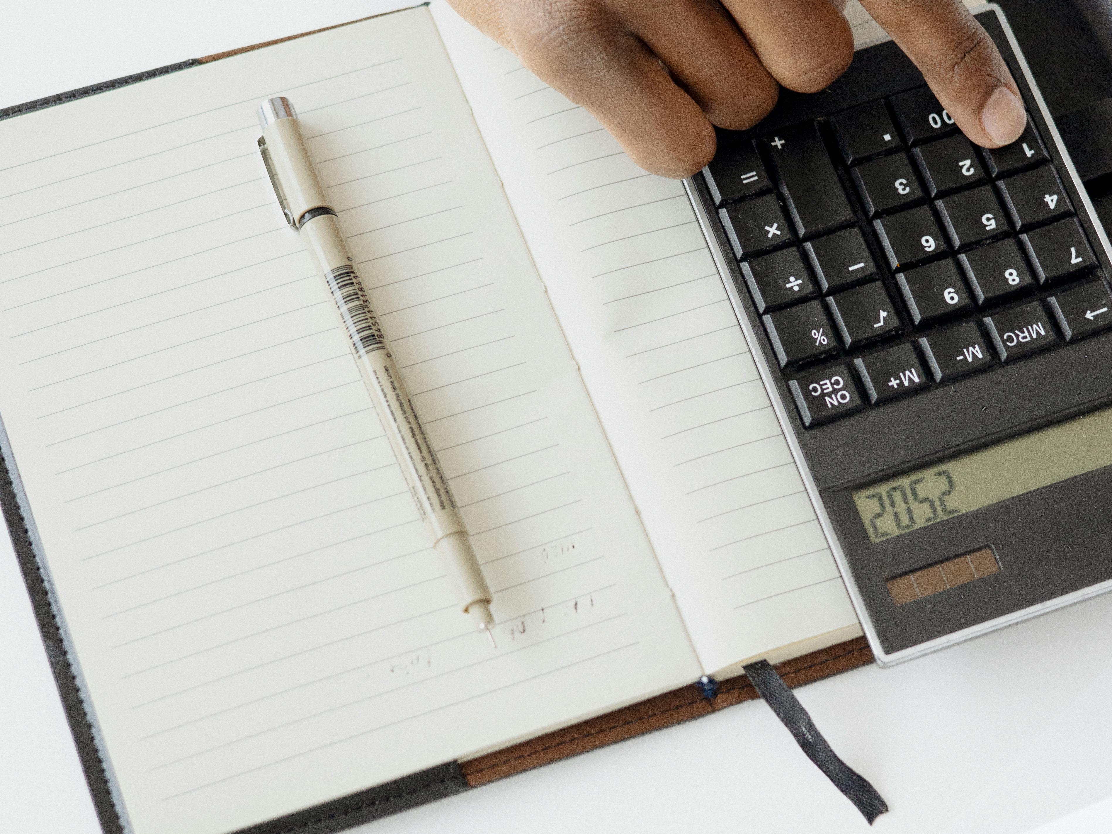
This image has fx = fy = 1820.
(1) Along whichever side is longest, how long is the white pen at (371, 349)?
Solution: 14.2 centimetres.
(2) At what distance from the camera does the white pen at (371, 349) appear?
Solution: 45.0 centimetres.
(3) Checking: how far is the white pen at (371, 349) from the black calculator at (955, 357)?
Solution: 14.4 centimetres.
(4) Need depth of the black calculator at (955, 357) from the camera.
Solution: 44.8 centimetres.
